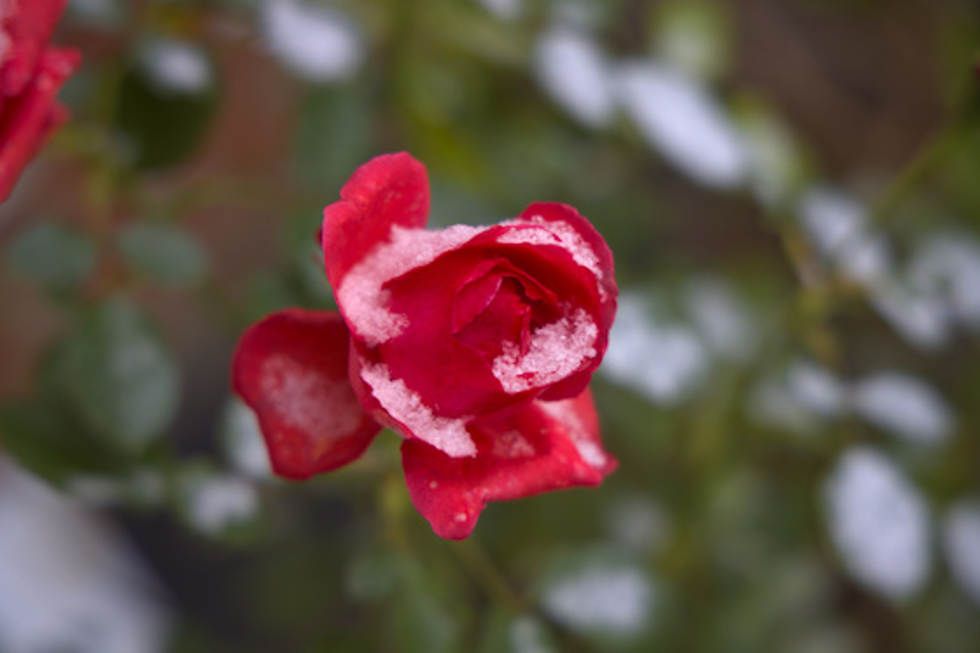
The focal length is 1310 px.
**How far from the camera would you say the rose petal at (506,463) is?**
0.190 m

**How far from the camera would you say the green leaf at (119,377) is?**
0.259 m

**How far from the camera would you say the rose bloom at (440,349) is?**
0.186 m

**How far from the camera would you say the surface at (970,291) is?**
0.346 m

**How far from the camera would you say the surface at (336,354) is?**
0.202 m

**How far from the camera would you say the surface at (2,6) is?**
0.198 m

